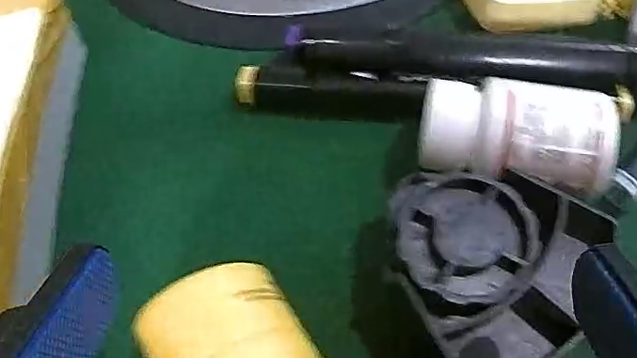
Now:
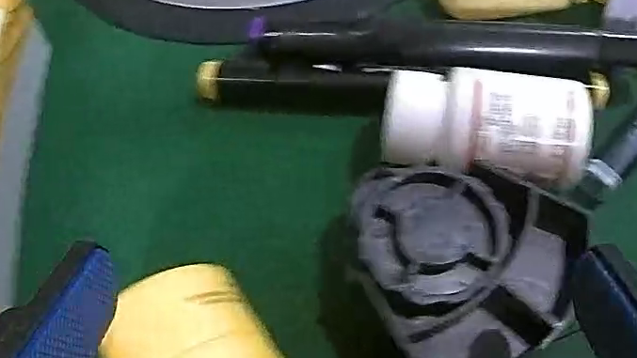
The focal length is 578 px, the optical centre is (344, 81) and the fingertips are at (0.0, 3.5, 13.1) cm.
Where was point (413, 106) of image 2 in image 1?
[448, 115]
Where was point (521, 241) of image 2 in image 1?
[551, 247]
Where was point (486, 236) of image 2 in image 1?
[518, 241]
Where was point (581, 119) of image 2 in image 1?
[609, 131]
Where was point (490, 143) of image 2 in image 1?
[522, 151]
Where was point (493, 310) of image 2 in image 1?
[522, 312]
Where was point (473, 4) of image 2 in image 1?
[503, 17]
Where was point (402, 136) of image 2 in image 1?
[437, 143]
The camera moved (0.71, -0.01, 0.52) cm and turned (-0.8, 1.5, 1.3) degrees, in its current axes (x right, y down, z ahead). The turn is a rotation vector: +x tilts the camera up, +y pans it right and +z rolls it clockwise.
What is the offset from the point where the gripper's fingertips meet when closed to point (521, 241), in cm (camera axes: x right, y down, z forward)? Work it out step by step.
Same point in image 1: (551, 247)
Lens distortion: too large to triangulate
Depth by eye ≈ 14.3 cm
Right of the camera ≈ 4.7 cm
Down from the camera ≈ 4.2 cm
Offset = (right, down, depth) - fingertips = (4.7, 4.2, 14.3) - (0.0, 3.5, 13.1) = (4.7, 0.7, 1.2) cm
Between the fingers? maybe
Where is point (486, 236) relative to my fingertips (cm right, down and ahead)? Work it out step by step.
Same point in image 1: (518, 241)
Lens distortion: too large to triangulate
Depth by eye ≈ 14.3 cm
Right of the camera ≈ 3.7 cm
Down from the camera ≈ 4.0 cm
Offset = (right, down, depth) - fingertips = (3.7, 4.0, 14.3) - (0.0, 3.5, 13.1) = (3.7, 0.5, 1.2) cm
Between the fingers? maybe
